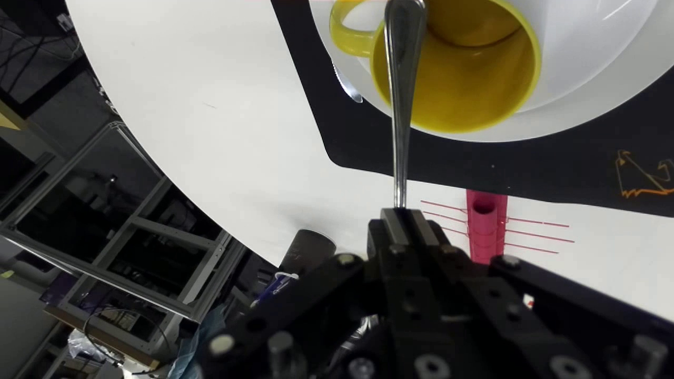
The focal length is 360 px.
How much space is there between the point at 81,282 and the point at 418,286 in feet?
9.133

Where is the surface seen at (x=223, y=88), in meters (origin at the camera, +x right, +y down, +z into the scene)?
(-0.135, -0.126, 0.451)

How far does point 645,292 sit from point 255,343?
0.556 m

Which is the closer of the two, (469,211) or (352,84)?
(352,84)

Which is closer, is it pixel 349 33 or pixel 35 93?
pixel 349 33

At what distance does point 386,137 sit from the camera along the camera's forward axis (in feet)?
1.319

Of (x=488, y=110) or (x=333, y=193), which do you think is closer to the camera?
(x=488, y=110)

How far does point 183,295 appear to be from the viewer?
2.086 m

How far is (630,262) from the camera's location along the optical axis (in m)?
0.415

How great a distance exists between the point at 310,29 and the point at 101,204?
12.835 feet

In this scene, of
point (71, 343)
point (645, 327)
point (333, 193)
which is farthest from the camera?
point (71, 343)

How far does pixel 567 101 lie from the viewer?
260mm

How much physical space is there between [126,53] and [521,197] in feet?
1.695

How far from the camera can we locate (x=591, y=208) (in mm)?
371

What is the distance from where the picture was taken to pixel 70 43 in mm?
1872

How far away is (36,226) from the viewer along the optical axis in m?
3.246

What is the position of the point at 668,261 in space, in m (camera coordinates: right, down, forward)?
(0.364, 0.078, 0.389)

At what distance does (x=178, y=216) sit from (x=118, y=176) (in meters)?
0.751

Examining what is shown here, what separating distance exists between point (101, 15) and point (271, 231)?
0.495 metres

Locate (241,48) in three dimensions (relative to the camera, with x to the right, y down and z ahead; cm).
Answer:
(-9.6, -14.9, 38.3)

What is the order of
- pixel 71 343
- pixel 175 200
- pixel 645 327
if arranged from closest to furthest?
pixel 645 327 → pixel 71 343 → pixel 175 200

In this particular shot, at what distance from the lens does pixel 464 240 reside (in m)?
0.516

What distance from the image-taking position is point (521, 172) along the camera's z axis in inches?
14.29
